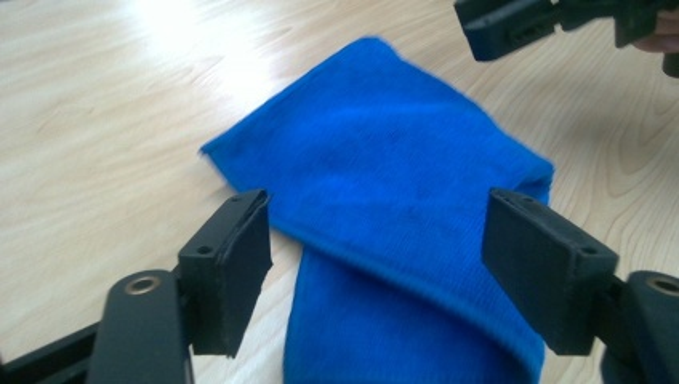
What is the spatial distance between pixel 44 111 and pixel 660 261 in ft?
1.229

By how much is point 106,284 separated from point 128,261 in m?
0.013

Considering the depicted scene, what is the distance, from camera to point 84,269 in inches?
6.24

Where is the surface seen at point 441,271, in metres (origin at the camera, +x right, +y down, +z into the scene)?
(0.046, 0.036, 0.155)

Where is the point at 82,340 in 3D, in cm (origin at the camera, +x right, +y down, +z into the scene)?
(-4.5, 2.6, 6.0)

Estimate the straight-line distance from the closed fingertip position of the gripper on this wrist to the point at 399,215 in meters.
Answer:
0.070

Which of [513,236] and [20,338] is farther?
[20,338]

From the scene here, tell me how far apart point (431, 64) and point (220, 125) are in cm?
17.8

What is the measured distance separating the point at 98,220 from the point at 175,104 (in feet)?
0.309

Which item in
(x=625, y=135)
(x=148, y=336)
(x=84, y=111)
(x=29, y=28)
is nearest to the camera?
(x=148, y=336)

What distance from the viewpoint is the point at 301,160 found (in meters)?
0.196

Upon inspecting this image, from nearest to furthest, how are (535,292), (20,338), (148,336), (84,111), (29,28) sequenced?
(148,336)
(535,292)
(20,338)
(84,111)
(29,28)

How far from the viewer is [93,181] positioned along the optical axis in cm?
18.9

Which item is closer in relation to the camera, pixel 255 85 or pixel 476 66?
pixel 255 85

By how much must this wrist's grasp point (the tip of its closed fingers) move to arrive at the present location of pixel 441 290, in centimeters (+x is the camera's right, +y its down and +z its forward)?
(3.2, 3.4, 3.1)

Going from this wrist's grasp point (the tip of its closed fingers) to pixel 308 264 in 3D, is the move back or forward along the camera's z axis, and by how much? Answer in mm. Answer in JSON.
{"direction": "forward", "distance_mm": 53}

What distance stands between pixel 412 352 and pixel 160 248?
125 mm

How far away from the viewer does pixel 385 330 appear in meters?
0.134

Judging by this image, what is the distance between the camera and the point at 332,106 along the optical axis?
0.710 ft

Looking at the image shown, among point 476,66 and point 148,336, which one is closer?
point 148,336

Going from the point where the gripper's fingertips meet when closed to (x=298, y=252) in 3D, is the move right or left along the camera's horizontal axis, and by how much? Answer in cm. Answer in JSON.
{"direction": "left", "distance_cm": 3.0}

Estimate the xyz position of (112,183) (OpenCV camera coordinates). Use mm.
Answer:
(-124, -4, 189)

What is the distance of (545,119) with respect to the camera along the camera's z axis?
25.5 cm

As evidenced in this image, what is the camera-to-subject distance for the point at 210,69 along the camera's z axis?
0.260 metres

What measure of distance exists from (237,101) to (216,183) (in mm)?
73

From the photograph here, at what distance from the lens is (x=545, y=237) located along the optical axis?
0.245 feet

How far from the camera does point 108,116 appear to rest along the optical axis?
222 millimetres
